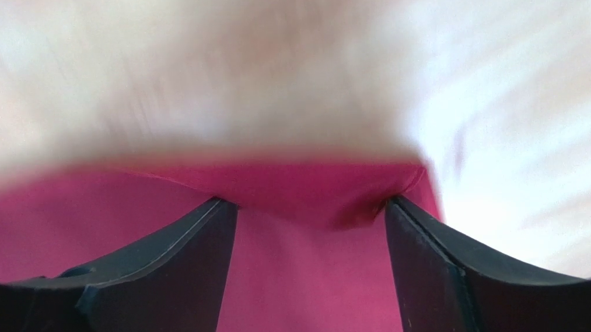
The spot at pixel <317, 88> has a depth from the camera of 14 centimeters.
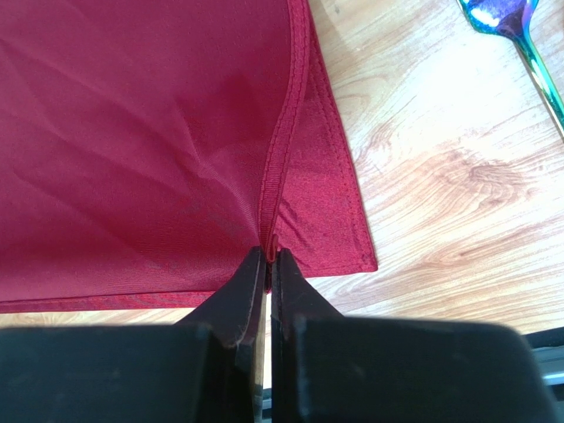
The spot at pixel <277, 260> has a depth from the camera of 13 centimeters.
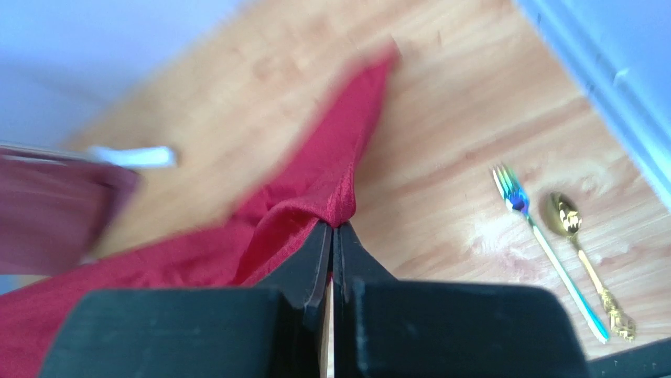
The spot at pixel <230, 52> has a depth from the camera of 59 centimeters.
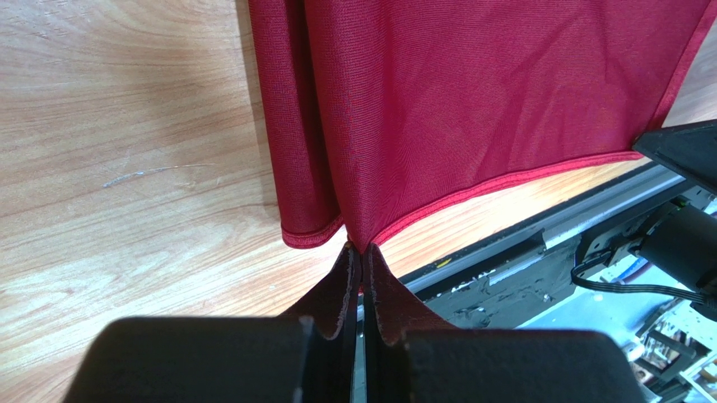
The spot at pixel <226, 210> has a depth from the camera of 14 centimeters.
